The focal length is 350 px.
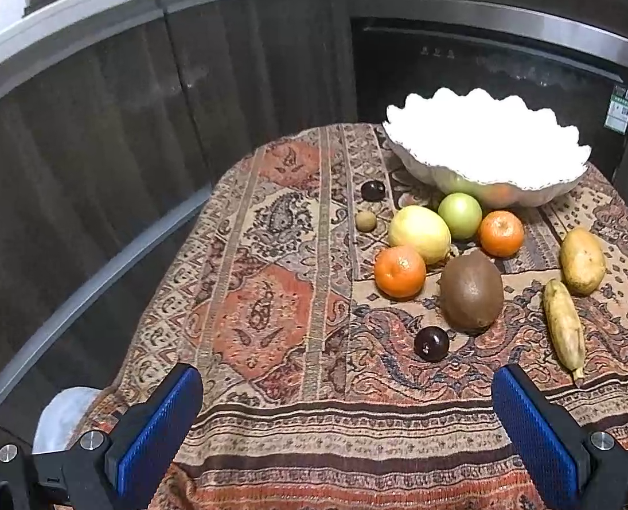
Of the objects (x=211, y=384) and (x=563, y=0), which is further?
(x=563, y=0)

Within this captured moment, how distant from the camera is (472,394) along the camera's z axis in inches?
9.11

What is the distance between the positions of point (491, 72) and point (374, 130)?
0.260 metres

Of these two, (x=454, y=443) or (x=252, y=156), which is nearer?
(x=454, y=443)

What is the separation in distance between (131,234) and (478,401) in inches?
20.91

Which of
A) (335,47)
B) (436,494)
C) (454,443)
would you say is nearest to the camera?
(436,494)

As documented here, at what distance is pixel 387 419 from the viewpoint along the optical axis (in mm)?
230

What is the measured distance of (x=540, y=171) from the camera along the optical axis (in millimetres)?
409

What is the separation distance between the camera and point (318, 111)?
29.96 inches

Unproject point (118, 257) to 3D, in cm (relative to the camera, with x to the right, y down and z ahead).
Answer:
(-31.9, 0.2, 51.2)

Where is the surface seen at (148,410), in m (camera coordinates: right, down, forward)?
(-0.046, 0.042, 0.082)

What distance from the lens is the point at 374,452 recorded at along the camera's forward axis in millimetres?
214

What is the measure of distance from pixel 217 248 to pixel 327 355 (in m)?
0.194

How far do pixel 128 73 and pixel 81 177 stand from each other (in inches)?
6.33

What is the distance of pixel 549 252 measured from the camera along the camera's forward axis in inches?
12.64

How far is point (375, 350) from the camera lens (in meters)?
0.276

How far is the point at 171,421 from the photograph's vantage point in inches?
3.45

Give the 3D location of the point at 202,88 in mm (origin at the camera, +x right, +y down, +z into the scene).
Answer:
(-187, -273, 515)

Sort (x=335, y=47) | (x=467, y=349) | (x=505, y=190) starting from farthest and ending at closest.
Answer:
(x=335, y=47) > (x=505, y=190) > (x=467, y=349)

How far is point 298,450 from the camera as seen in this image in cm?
22.4

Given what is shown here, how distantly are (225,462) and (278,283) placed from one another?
180mm

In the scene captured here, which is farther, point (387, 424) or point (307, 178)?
point (307, 178)

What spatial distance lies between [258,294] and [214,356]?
7.7 cm
